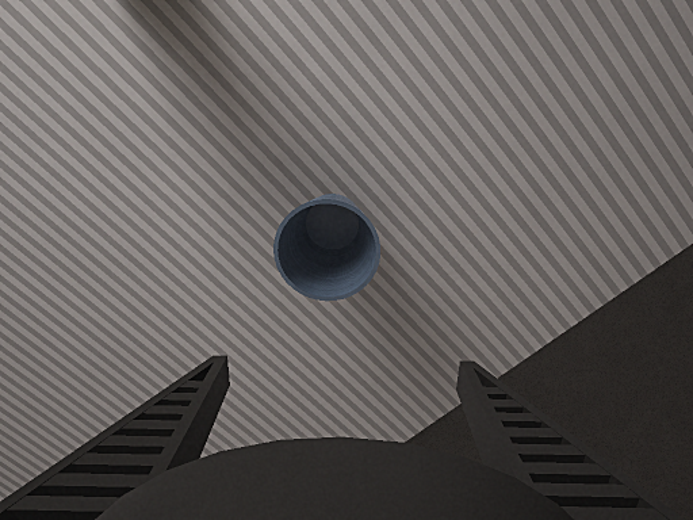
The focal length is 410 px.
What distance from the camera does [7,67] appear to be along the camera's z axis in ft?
1.03

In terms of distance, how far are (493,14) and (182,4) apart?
0.23m

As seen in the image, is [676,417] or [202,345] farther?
[676,417]

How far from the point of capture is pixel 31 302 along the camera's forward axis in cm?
38.3

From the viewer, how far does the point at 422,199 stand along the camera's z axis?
1.131ft

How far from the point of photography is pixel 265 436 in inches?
17.00

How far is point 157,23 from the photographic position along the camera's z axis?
0.30 meters

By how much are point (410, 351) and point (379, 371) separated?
0.123ft

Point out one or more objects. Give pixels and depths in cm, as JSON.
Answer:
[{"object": "cup", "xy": [326, 248], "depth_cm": 35.6}]

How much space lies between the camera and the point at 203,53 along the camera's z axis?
1.018ft

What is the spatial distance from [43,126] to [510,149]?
0.38 metres

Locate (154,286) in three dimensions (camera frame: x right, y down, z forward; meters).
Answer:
(-0.176, 0.024, 0.376)

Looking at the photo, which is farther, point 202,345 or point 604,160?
point 202,345

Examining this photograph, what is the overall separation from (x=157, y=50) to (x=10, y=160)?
158 millimetres

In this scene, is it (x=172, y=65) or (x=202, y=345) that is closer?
(x=172, y=65)

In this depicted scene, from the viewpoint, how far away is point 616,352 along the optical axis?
1.33m

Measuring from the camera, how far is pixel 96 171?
34.1 centimetres

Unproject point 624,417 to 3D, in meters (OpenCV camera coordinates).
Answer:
(0.965, 0.547, 1.419)
